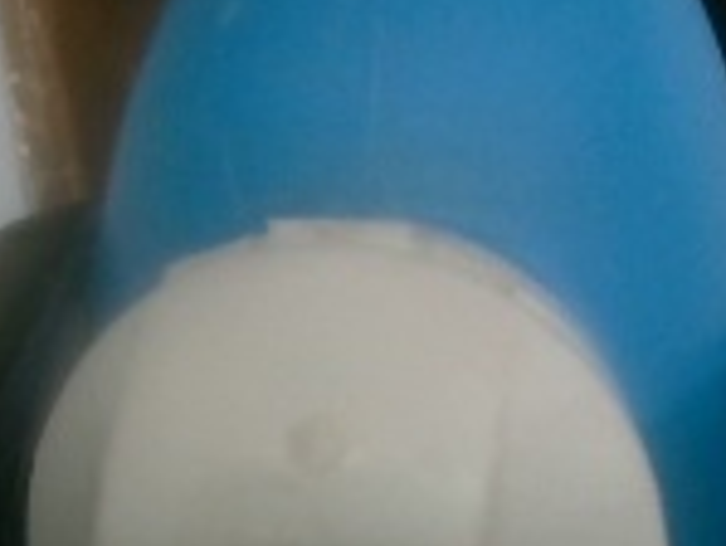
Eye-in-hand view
Is the blue-and-white bottle @ x=426, y=265 less than 5 centimeters away from where the picture was taken?
Answer:
No.
How far off is point x=460, y=416 from whoever took this picture?
Answer:
6.4 centimeters.
What's the distance to point x=543, y=494 from the camera position?
Answer:
6.5 centimeters.
Please tell me the depth of point x=548, y=528 as seen from the camera.
Answer:
6.5 centimeters.
Estimate how far the blue-and-white bottle @ x=426, y=265 lies from point x=548, y=528 in the physical scene.
Answer:
1.8 centimeters.
depth from camera for point x=343, y=192
Answer:
7.4 centimeters.
